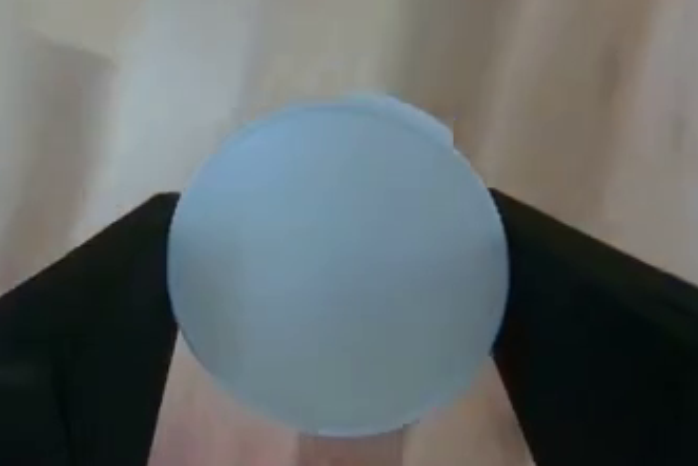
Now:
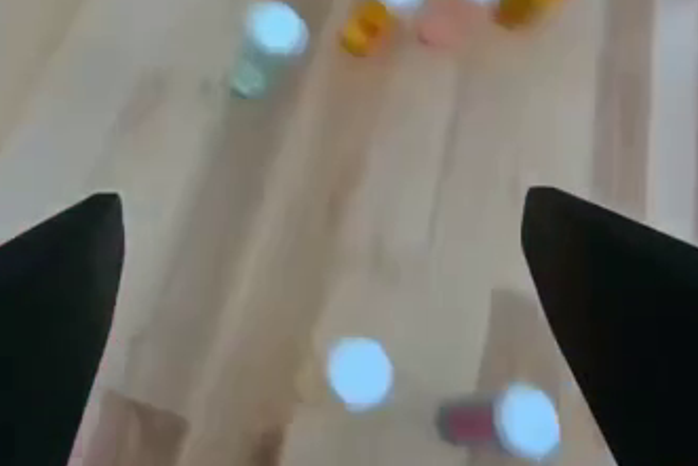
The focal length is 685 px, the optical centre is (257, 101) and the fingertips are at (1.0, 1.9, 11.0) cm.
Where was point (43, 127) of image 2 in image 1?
[171, 21]
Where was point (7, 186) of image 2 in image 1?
[143, 107]
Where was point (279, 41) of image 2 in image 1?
out of view
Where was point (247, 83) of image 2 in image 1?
out of view
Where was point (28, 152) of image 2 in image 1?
[159, 58]
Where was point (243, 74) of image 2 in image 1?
out of view
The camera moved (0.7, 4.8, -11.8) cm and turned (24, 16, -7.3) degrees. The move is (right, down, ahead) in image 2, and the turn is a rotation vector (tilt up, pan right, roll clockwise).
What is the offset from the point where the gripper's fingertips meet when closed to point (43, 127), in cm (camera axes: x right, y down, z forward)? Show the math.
Same point in image 1: (171, 21)
Lens distortion: small
Without the rotation = (171, 21) rotated by (-24, -16, 7.3) degrees = (-53, 296)
Shift in y = 296 - 127 = 169 px
Pixels from centre = 296 - 101 = 195 px
Depth = (focal length × move down - pixels from centre × move ahead) / shift = (685 × 4.8 - 195 × (-11.8)) / 169 = (3288 - (-2301)) / 169 = 5589 / 169 = 33.1 cm
Right of the camera = (x - centre x) × depth / focal length = (43 - 257) × 33.1 / 685 = -10.3 cm
Down from the camera = (y - centre y) × depth / focal length = (127 - 101) × 33.1 / 685 = 1.3 cm
Offset = (right, down, depth) - fingertips = (-10.3, 1.3, 33.1) - (1.0, 1.9, 11.0) = (-11.3, -0.6, 22.1) cm
If I closed now, would that point be between the fingertips? no
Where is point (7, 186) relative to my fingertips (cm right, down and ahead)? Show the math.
Same point in image 1: (143, 107)
Lens distortion: small
Without the rotation = (143, 107) rotated by (-24, -16, 7.3) degrees = (-115, 398)
Shift in y = 398 - 186 = 212 px
Pixels from centre = 398 - 101 = 297 px
Depth = (focal length × move down - pixels from centre × move ahead) / shift = (685 × 4.8 - 297 × (-11.8)) / 212 = (3288 - (-3504.6)) / 212 = 6792.6 / 212 = 32.0 cm
Right of the camera = (x - centre x) × depth / focal length = (7 - 257) × 32.0 / 685 = -11.7 cm
Down from the camera = (y - centre y) × depth / focal length = (186 - 101) × 32.0 / 685 = 4.0 cm
Offset = (right, down, depth) - fingertips = (-11.7, 4.0, 32.0) - (1.0, 1.9, 11.0) = (-12.7, 2.1, 21.0) cm
If I closed now, would that point be between the fingertips? no
